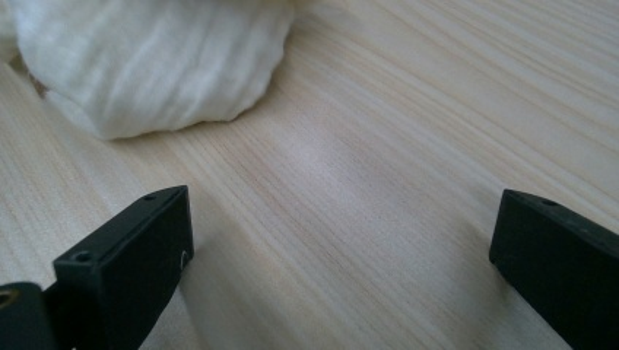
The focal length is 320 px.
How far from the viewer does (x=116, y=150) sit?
11.6 cm

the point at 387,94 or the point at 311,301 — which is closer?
the point at 311,301

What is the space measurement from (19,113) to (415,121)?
0.509 ft

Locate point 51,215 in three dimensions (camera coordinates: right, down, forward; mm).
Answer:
(-86, 13, 105)

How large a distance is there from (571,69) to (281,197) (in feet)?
0.439

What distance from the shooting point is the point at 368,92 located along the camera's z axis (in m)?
0.128

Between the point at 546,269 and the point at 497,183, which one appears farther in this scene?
the point at 497,183

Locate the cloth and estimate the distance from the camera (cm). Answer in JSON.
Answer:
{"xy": [154, 57], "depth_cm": 10.1}

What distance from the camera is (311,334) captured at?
88 millimetres

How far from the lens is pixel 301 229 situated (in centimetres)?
10.2

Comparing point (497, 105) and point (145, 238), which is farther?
point (497, 105)

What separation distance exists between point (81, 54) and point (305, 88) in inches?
2.95

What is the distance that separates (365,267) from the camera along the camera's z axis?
9.6cm

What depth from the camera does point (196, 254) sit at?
9.8cm

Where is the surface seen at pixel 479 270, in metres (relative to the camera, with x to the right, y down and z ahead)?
(0.052, 0.029, 0.095)

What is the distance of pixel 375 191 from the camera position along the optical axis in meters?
0.108

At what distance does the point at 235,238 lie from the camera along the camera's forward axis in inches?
3.95
